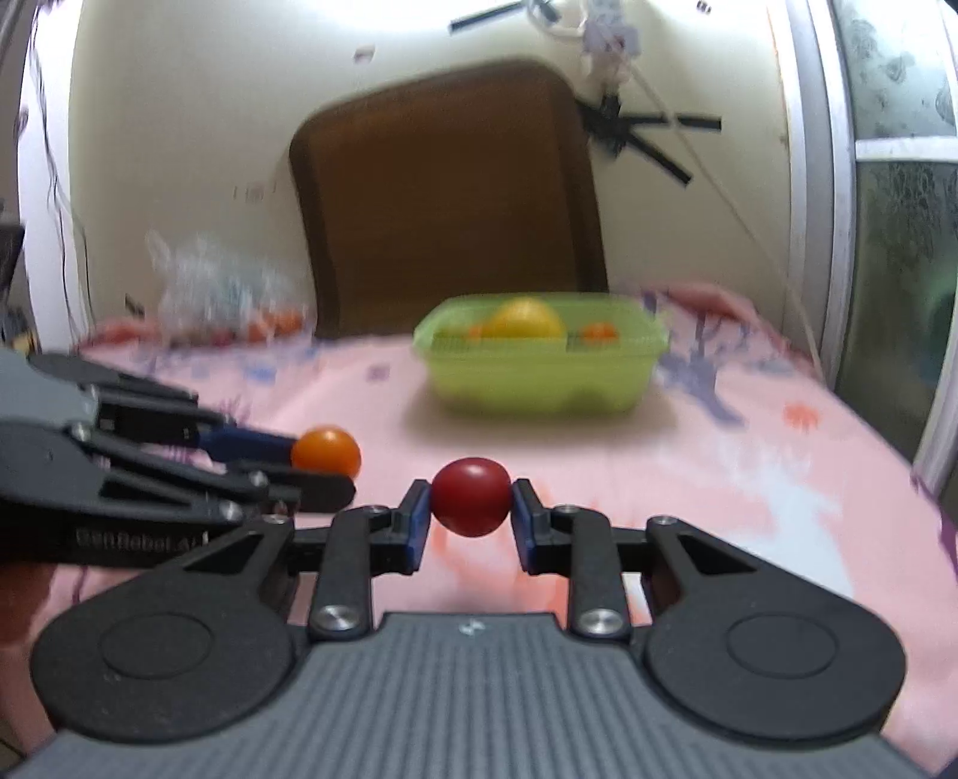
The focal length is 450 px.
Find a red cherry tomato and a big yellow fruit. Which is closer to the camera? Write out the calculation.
Red cherry tomato: at (470, 498), depth ≈ 12.8 cm
Big yellow fruit: at (524, 317), depth ≈ 30.2 cm
Depths: 12.8 < 30.2
Answer: red cherry tomato
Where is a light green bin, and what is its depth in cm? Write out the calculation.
Position in the image: (524, 377)
Edges: (419, 354), (660, 354)
Size in the image = 660 − 419 = 241 px
True size ≈ 15.4 cm
Depth = focal length × true size / size in the image = 450 × 15.4 / 241 = 28.8 cm
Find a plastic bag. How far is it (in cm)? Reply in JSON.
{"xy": [221, 296], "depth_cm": 56.7}
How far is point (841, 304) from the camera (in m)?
0.41
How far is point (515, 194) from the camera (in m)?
0.51
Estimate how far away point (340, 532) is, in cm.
8.5
